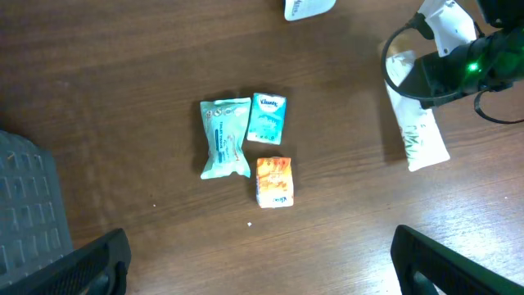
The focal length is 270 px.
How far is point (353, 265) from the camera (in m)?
0.428
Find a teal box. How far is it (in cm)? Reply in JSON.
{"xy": [268, 111], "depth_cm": 41.0}
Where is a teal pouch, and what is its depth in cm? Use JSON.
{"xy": [224, 113], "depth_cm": 39.4}
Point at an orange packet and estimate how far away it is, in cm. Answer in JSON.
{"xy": [275, 195], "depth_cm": 40.3}
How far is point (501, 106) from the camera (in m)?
0.466
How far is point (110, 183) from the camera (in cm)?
41.4
